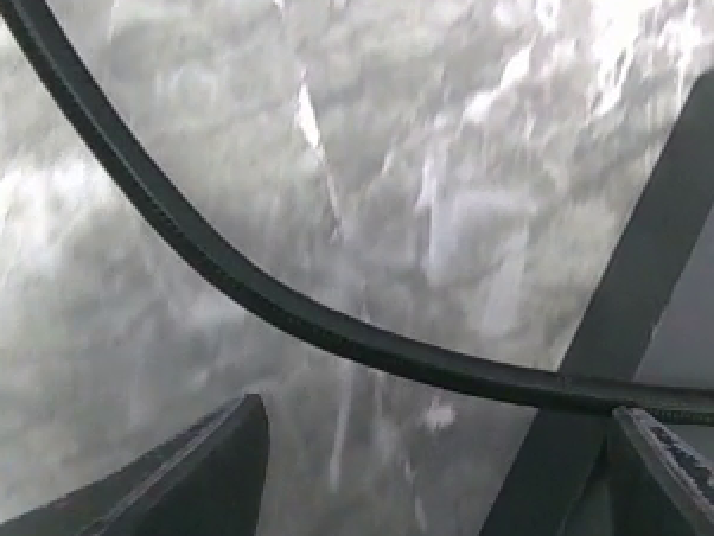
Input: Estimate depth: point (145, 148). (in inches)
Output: 6.0
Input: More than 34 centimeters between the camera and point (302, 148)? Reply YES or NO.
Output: NO
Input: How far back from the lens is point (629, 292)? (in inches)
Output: 6.5
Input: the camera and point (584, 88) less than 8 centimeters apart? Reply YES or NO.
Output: NO
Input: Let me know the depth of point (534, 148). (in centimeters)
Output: 17.4
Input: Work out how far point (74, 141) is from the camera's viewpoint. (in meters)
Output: 0.150
